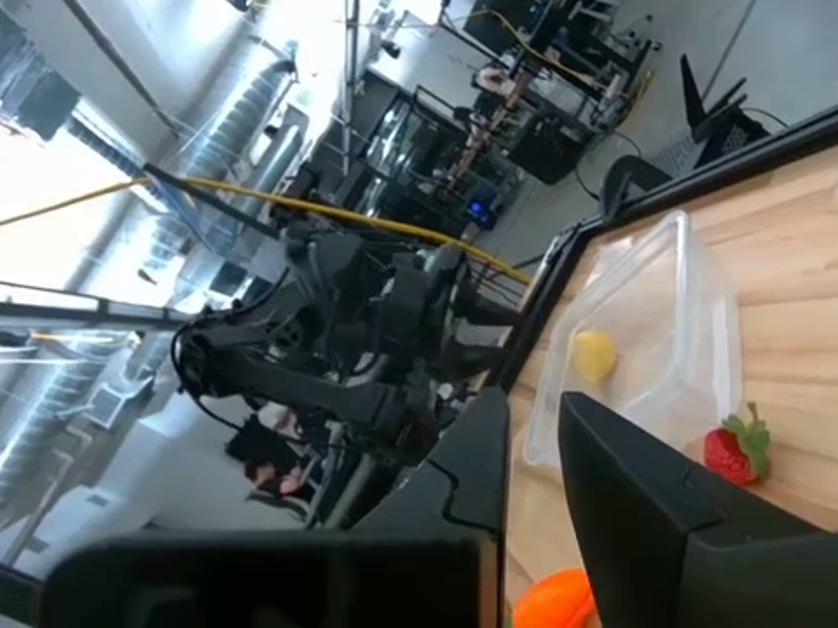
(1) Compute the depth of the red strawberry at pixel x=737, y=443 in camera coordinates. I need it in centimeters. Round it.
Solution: 31
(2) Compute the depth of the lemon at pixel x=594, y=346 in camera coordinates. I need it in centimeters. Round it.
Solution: 52
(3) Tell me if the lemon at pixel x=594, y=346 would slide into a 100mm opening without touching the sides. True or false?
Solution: True.
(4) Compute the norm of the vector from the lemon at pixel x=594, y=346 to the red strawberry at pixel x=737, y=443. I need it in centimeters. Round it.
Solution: 22
